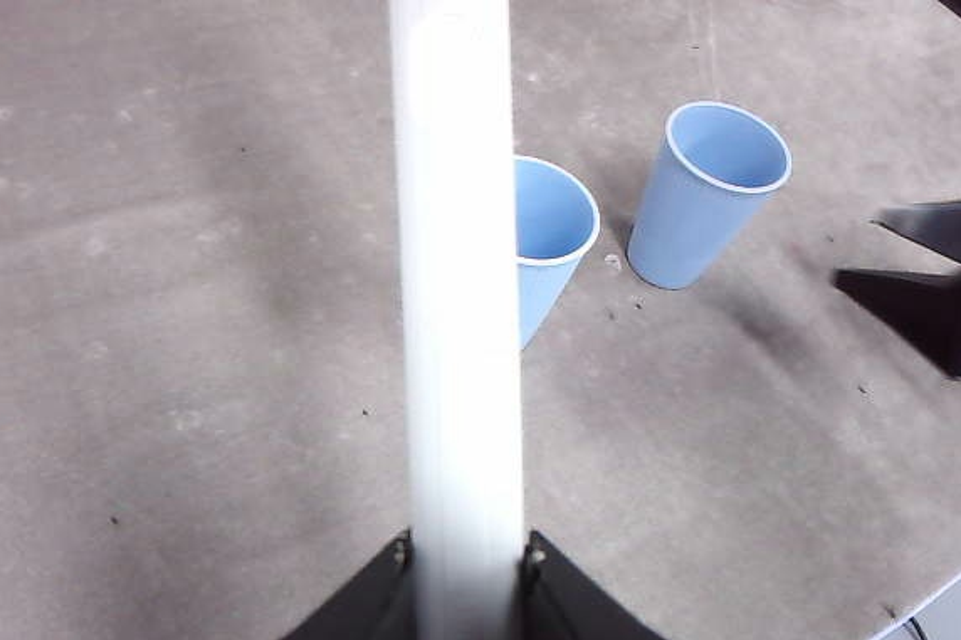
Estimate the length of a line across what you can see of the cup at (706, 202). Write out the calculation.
Physical size ≈ 7.0 cm
Endpoints: (658, 158), (738, 231)
Size in the image = √((738 - 658)² + (231 - 158)²) = 108 px
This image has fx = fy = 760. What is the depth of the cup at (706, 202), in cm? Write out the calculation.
Distance = focal length · physical size / size in the image = 760 · 7.0 / 108 = 49.3 cm
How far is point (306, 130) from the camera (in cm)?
57.6
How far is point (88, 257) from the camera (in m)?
0.48
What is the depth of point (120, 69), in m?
0.57
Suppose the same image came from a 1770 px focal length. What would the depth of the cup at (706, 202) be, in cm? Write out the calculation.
Distance = focal length · physical size / size in the image = 1770 · 7.0 / 108 = 114.7 cm
